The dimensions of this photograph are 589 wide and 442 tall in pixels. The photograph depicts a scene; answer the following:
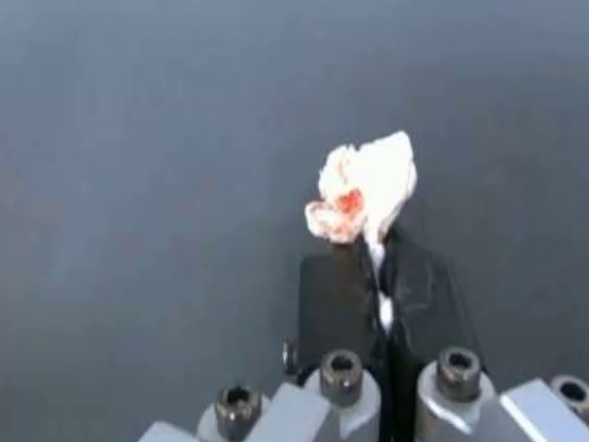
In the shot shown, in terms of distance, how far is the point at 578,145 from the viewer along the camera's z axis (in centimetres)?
14.2

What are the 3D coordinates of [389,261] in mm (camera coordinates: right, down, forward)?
(21, 7, 112)

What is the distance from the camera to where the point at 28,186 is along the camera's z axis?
0.123 metres

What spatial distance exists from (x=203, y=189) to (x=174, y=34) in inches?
1.63

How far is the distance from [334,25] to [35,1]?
0.277ft

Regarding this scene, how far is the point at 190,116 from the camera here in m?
0.135

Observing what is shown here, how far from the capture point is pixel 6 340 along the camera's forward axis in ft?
0.352

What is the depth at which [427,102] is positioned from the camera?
0.144m

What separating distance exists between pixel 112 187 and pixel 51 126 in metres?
0.022

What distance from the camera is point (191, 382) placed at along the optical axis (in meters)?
0.106

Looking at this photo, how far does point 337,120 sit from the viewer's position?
0.139 meters

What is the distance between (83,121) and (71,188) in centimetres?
1.6

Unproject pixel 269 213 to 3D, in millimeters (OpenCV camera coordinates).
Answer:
(-6, -1, 124)

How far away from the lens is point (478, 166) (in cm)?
13.6

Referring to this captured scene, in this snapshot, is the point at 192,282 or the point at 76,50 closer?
the point at 192,282

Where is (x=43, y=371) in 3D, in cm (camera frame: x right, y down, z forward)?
(-5.0, 2.3, 10.5)

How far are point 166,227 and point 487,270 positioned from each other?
0.251 ft

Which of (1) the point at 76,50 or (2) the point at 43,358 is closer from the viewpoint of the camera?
(2) the point at 43,358

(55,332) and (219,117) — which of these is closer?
(55,332)

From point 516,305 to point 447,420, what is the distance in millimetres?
45

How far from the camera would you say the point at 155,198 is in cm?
12.4
